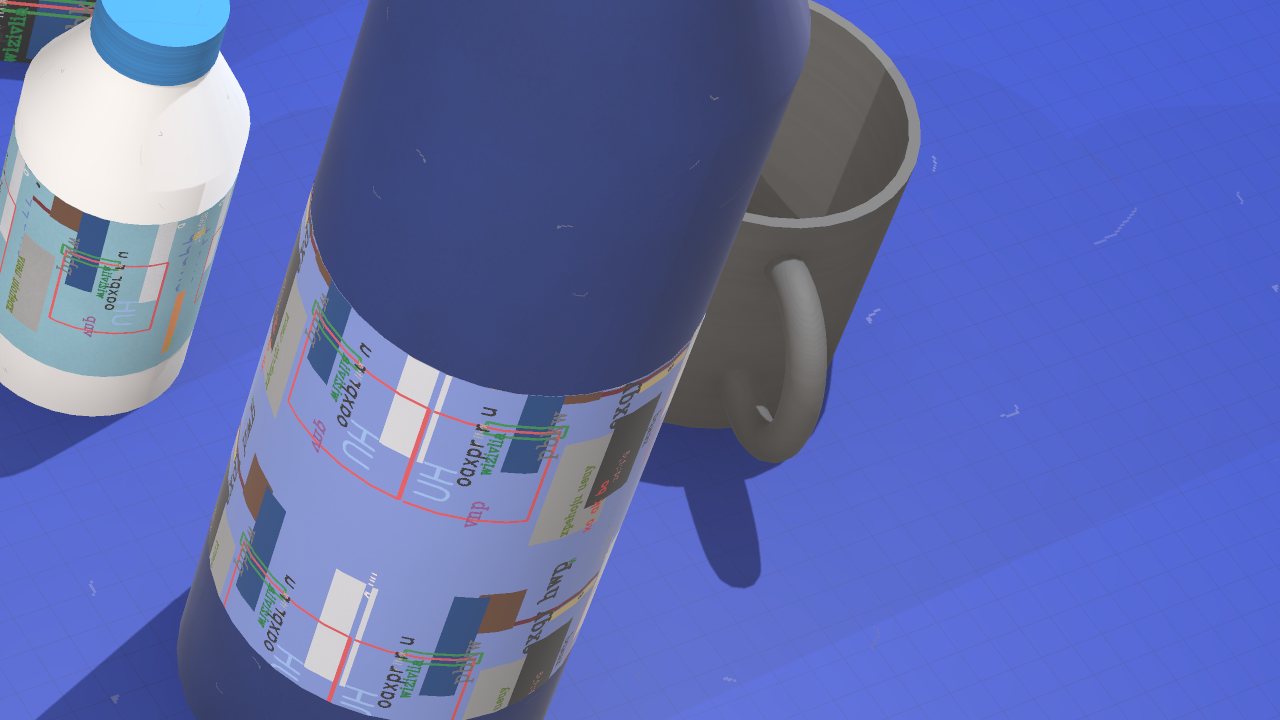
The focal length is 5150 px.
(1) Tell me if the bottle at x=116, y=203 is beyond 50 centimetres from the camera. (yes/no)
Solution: yes
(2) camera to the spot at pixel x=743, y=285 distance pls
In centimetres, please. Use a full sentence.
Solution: The spot at pixel x=743, y=285 sits 125 centimetres from the camera.
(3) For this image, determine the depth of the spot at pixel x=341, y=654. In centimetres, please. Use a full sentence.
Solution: The z-distance from the camera to the spot at pixel x=341, y=654 is 114 centimetres.
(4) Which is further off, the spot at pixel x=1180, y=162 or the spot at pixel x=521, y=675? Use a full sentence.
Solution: From the camera's viewpoint, the farther of the spot at pixel x=1180, y=162 and the spot at pixel x=521, y=675 is the spot at pixel x=1180, y=162.
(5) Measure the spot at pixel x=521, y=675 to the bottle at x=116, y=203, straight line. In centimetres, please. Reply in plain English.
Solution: Straight-line distance, the spot at pixel x=521, y=675 to the bottle at x=116, y=203: 14 centimetres.
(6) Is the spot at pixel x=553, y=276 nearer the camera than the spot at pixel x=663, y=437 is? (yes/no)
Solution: yes
